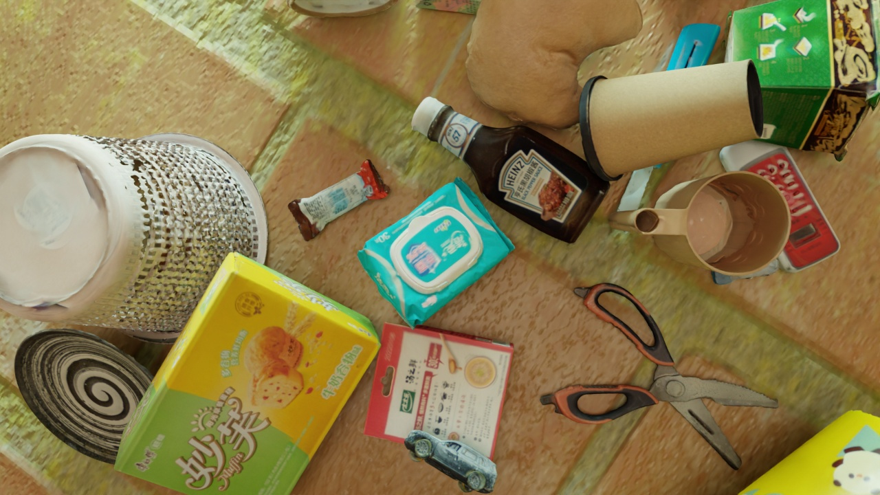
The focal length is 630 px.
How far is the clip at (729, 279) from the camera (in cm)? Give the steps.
Opposite edges: (712, 279), (780, 266)
Actual size parallel to the image plane ≈ 6.5 cm
Apparent size = sqrt((780 - 712)^2 + (279 - 266)^2) = 69 px
Depth = focal length * actual size / apparent size = 630 * 6.5 / 69 = 59.3 cm
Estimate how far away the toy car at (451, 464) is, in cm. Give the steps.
Opposite edges: (409, 433), (493, 487)
Actual size parallel to the image plane ≈ 9.1 cm
Apparent size = sqrt((493 - 409)^2 + (487 - 433)^2) = 100 px
Depth = focal length * actual size / apparent size = 630 * 9.1 / 100 = 57.3 cm
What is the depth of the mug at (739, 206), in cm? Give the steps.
Opposite edges: (613, 214), (774, 260)
Actual size parallel to the image plane ≈ 14.7 cm
Apparent size = sqrt((774 - 613)^2 + (260 - 214)^2) = 167 px
Depth = focal length * actual size / apparent size = 630 * 14.7 / 167 = 55.5 cm
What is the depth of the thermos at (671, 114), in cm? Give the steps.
Opposite edges: (579, 130), (762, 110)
Actual size parallel to the image plane ≈ 15.3 cm
Apparent size = sqrt((762 - 579)^2 + (130 - 110)^2) = 184 px
Depth = focal length * actual size / apparent size = 630 * 15.3 / 184 = 52.4 cm
